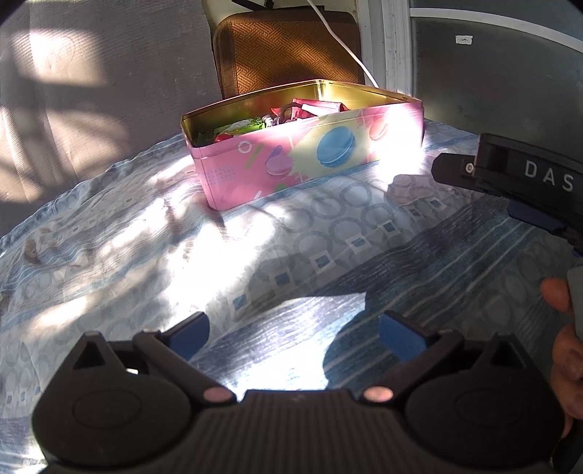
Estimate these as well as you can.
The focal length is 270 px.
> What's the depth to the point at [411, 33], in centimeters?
About 42.1cm.
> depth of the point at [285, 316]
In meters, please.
About 0.169m.
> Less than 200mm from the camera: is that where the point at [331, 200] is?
Nope.
